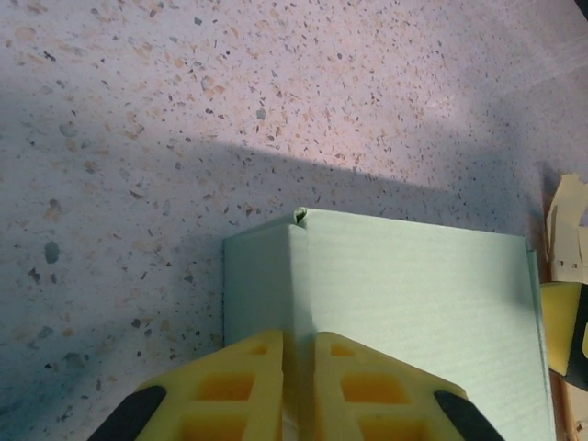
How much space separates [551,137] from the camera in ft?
1.238

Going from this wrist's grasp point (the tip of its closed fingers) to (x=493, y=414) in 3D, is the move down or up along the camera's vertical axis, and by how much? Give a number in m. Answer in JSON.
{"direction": "down", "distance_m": 0.042}

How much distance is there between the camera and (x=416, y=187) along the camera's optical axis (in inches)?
7.94

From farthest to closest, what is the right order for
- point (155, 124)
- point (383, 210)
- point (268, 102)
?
point (383, 210) → point (268, 102) → point (155, 124)

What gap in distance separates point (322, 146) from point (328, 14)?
6.9 centimetres

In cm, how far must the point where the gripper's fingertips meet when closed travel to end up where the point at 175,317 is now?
4.1

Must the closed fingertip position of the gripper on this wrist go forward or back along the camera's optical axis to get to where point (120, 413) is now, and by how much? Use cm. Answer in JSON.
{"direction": "back", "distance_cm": 3.7}

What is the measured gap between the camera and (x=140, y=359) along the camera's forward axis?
102mm

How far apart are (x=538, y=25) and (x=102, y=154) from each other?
49.0cm

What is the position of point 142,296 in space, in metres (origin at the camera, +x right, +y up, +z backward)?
(-0.044, -0.022, -0.104)

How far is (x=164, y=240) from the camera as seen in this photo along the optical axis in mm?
111

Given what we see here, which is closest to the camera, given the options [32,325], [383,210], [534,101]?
[32,325]

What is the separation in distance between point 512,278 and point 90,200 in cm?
17.3

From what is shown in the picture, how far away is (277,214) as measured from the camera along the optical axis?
0.139 m

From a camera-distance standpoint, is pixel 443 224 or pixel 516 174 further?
pixel 516 174

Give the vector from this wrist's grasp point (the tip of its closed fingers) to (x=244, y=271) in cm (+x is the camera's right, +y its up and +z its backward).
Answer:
(-1.6, 1.9, -1.6)

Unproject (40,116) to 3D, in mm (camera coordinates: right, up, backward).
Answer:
(-67, 28, -94)

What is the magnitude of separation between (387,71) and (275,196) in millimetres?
112

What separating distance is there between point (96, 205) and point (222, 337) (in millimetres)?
57

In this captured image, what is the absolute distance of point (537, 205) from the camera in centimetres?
32.5

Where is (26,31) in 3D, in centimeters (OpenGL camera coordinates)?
(-7.1, 5.0, -9.5)

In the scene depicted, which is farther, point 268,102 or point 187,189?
point 268,102

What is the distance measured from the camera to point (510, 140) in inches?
11.87

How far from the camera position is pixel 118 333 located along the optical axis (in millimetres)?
99

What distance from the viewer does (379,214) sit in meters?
0.178

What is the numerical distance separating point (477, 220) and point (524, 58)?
222mm
